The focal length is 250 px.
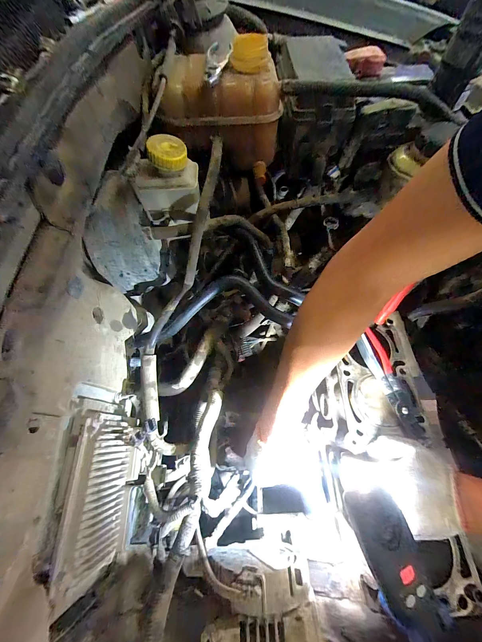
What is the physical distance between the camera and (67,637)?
0.272m

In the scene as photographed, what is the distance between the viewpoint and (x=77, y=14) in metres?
0.292

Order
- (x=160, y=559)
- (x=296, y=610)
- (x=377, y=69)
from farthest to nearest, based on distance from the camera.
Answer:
(x=377, y=69) → (x=160, y=559) → (x=296, y=610)

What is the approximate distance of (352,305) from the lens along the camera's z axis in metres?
0.278

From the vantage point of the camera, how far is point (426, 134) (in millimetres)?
404

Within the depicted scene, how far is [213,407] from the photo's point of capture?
43.1 cm

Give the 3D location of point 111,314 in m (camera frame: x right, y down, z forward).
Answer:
(-0.202, -0.010, 0.387)

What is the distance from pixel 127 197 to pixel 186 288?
15.5cm

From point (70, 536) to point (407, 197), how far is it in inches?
19.05

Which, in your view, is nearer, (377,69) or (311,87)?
(311,87)

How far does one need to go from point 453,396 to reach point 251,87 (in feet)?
2.465

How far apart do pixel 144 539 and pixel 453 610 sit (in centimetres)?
41.4

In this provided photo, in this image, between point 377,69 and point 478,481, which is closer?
point 478,481

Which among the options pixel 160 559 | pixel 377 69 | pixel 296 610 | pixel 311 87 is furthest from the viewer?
pixel 377 69

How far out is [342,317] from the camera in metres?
0.286

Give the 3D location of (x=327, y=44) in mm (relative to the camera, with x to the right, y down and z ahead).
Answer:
(170, -544, 486)

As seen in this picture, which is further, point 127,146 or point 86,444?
point 127,146

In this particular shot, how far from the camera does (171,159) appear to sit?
323 millimetres

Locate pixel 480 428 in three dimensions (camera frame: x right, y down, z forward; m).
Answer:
(0.525, 0.237, 0.543)

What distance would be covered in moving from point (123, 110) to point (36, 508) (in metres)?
0.493

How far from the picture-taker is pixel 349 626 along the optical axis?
1.031 ft

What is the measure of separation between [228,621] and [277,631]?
0.170 feet
